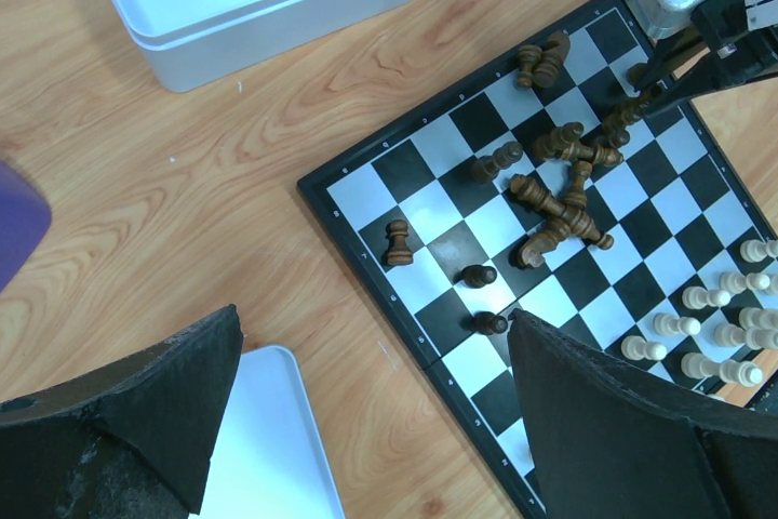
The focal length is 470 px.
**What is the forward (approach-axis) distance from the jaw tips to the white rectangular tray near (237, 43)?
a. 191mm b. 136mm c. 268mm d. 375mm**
a

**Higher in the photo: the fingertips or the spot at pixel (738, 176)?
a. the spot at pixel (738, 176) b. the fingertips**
a

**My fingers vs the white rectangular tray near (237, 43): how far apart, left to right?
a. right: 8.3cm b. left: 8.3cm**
b

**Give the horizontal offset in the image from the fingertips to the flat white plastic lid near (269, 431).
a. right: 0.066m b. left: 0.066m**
b

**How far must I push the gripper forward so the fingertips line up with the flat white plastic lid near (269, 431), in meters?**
0.019m.

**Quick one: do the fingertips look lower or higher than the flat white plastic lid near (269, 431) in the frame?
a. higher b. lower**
a

